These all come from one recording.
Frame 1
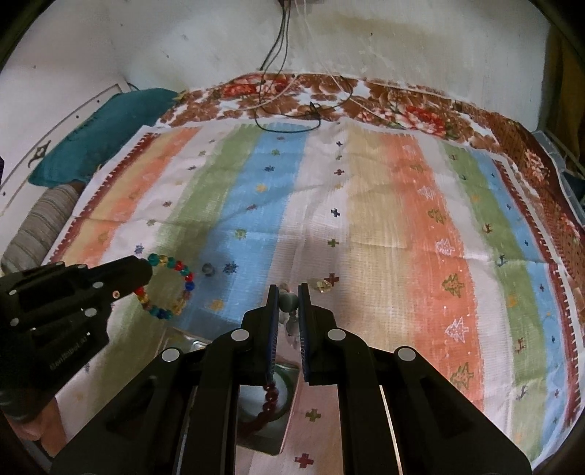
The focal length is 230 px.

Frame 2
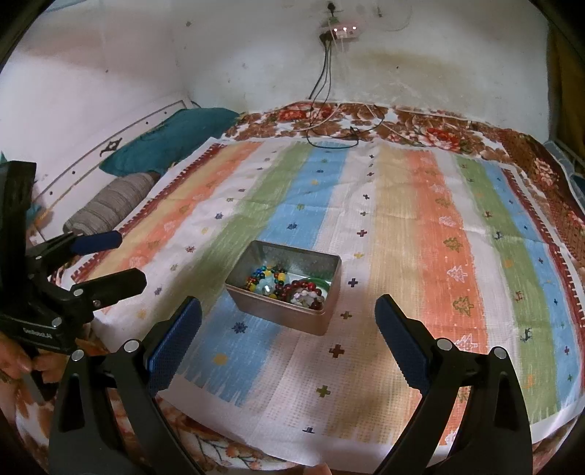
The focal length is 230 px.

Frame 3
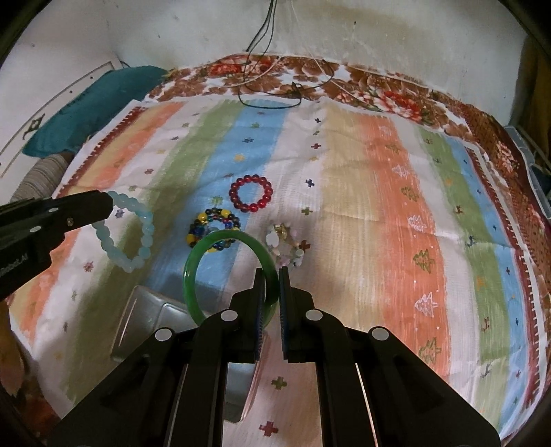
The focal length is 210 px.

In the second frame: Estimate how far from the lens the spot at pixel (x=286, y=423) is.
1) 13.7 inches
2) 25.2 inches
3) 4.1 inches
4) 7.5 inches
4) 7.5 inches
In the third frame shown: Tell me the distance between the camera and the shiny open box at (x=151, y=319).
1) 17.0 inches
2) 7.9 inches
2) 7.9 inches
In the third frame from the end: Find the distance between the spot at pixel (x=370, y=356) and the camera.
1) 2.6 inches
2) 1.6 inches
1) 2.6 inches
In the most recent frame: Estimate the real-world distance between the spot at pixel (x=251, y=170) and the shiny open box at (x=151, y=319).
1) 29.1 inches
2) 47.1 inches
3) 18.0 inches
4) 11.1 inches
4) 11.1 inches
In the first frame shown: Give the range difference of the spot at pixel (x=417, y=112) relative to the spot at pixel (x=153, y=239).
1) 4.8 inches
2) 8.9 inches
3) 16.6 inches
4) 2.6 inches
2) 8.9 inches
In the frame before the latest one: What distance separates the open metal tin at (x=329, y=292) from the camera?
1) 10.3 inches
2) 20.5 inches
1) 10.3 inches
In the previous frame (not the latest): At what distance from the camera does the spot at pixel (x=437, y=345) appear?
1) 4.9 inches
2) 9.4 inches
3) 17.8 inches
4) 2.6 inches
4) 2.6 inches
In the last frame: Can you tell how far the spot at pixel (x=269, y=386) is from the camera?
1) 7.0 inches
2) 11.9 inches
1) 7.0 inches
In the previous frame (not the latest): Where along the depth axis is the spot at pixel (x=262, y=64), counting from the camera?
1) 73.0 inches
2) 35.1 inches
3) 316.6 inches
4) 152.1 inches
2) 35.1 inches
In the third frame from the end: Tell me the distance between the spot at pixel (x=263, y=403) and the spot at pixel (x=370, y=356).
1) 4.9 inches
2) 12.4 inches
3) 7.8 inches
3) 7.8 inches
